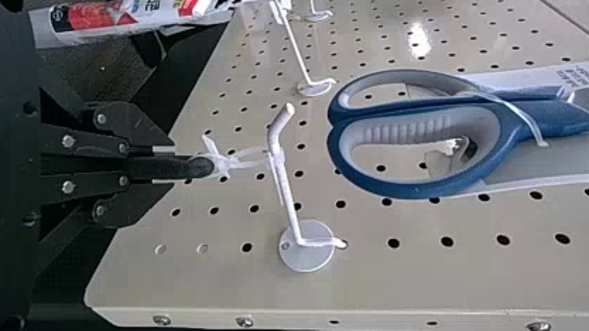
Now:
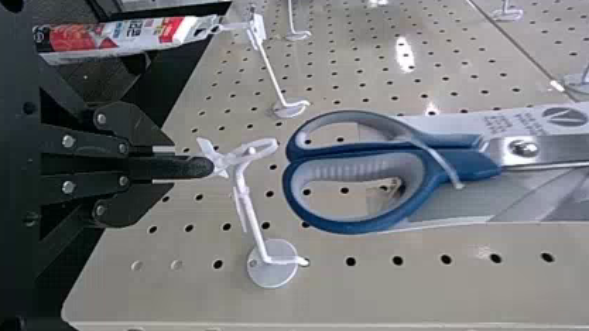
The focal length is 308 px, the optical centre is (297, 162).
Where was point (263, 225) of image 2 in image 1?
[295, 205]
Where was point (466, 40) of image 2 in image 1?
[503, 11]
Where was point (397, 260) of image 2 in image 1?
[447, 241]
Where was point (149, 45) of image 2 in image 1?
[168, 20]
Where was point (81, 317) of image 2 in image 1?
[105, 303]
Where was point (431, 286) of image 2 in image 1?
[488, 269]
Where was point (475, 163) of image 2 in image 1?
[562, 116]
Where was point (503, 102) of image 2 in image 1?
hidden
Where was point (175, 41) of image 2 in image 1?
[196, 14]
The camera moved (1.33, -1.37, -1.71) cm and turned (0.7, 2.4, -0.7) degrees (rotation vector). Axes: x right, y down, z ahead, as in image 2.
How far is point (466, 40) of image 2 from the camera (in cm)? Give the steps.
In image 1: (503, 11)
Lens distortion: small
Corrected for the turn = (503, 11) rotated by (-0.7, -2.4, 0.7) degrees = (485, 22)
Disparity in x = 485 − 466 = 19 px
Pixels from centre = 485 − 297 = 188 px
Depth = (focal length × move right − pixels from centre × move ahead) / disparity = (308 × 1.33 − 188 × (-1.71)) / 19 = (409.64 − (-321.48)) / 19 = 731.12 / 19 = 38.5 cm
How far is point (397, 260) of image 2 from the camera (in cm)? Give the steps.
In image 1: (447, 241)
Lens distortion: small
Corrected for the turn = (447, 241) rotated by (-0.7, -2.4, 0.7) degrees = (431, 245)
Disparity in x = 431 − 397 = 34 px
Pixels from centre = 431 − 297 = 134 px
Depth = (focal length × move right − pixels from centre × move ahead) / disparity = (308 × 1.33 − 134 × (-1.71)) / 34 = (409.64 − (-229.14)) / 34 = 638.78 / 34 = 18.8 cm
